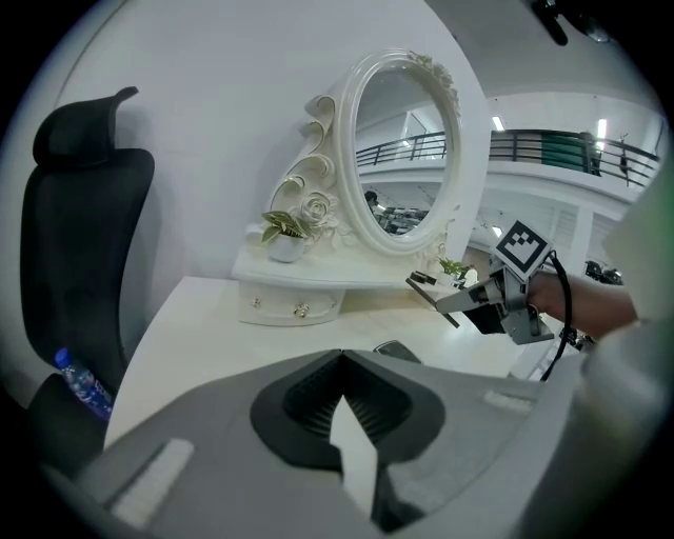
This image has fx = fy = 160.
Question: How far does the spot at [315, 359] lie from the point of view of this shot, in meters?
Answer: 0.090m, roughly.

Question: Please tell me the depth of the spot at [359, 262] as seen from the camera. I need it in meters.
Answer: Depth: 0.420m.

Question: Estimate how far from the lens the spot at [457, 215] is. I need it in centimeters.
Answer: That's 55.4cm.

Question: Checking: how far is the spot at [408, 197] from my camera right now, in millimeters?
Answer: Somewhere near 3582mm.

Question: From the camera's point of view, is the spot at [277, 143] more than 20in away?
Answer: No

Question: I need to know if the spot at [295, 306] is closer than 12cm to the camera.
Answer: No

